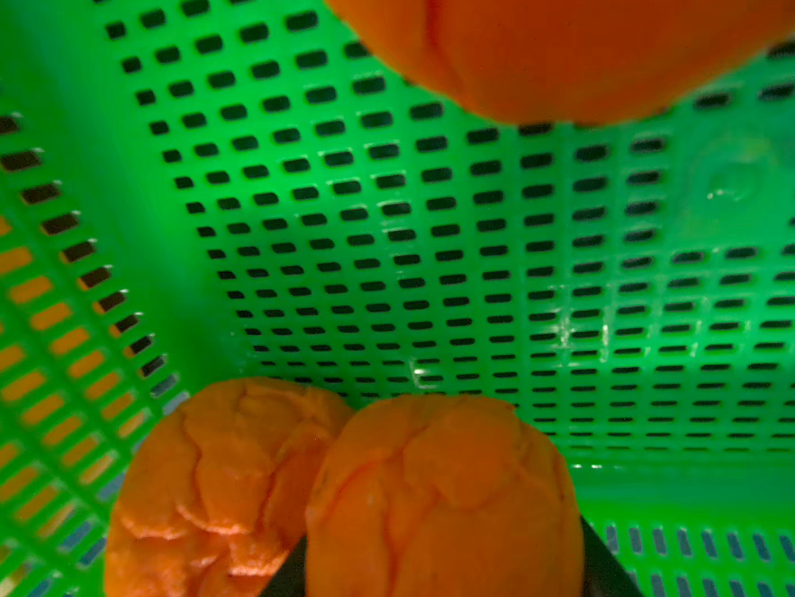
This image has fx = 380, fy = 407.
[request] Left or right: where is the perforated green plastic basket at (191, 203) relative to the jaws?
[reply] left
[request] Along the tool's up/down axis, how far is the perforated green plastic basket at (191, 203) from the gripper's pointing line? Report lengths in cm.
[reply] up: 6.5
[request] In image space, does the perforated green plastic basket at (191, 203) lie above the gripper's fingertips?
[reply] yes
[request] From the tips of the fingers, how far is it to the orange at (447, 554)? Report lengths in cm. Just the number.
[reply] 3.6
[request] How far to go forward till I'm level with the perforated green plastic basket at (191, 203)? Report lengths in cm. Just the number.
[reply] 4.7
